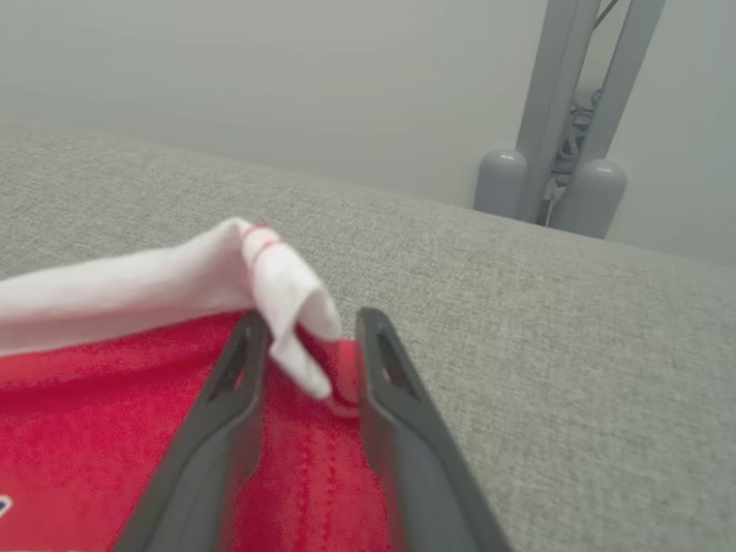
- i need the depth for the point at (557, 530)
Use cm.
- That's 10.4 cm.
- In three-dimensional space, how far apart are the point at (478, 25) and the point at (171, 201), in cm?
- Around 29.6 cm, point to point.
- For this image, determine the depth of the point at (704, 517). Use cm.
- Depth: 10.7 cm.
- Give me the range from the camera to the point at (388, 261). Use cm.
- Estimated at 17.1 cm.
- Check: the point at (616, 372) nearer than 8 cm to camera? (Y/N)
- N
